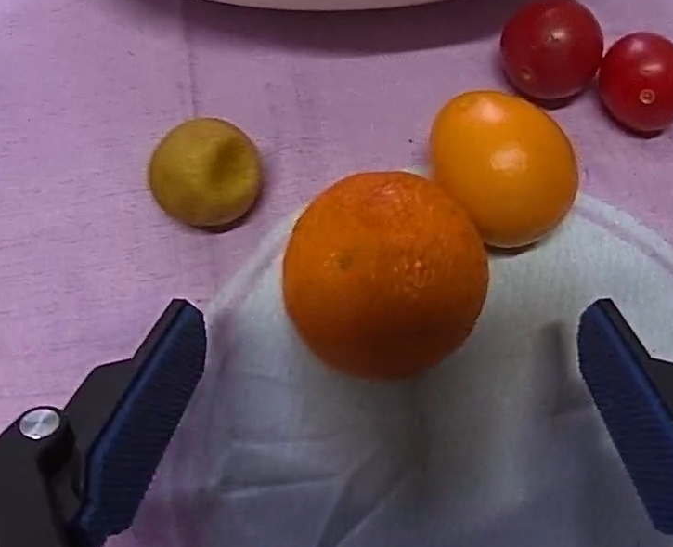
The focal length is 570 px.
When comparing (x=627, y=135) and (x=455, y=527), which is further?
(x=627, y=135)

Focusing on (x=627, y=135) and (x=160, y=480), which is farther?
(x=627, y=135)

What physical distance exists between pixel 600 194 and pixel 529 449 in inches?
2.87

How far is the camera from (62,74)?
0.550ft

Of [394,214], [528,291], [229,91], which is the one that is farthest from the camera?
[229,91]

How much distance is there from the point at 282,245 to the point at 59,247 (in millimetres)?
63

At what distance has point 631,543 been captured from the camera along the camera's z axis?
11.3 cm

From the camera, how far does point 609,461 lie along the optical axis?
0.121 m

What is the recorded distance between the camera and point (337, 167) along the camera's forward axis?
151mm

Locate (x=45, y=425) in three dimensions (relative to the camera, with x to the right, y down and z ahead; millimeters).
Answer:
(-45, 25, 79)

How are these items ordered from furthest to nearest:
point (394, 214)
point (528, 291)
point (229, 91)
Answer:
1. point (229, 91)
2. point (528, 291)
3. point (394, 214)

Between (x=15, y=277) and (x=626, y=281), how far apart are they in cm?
16.6

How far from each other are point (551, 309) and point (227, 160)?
0.087m

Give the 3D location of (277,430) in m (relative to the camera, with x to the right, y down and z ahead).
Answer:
(-0.014, 0.037, 0.129)

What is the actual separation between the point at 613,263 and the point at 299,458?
93 mm

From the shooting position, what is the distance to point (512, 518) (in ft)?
0.388

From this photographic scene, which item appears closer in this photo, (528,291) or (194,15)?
(528,291)

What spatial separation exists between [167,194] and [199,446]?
60 mm

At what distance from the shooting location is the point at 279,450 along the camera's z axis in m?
0.127

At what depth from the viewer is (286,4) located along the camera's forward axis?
0.482ft

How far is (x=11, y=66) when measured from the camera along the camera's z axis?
17.0 cm

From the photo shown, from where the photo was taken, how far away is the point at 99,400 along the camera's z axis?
86 millimetres

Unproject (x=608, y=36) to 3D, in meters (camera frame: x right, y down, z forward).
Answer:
(0.094, -0.079, 0.168)
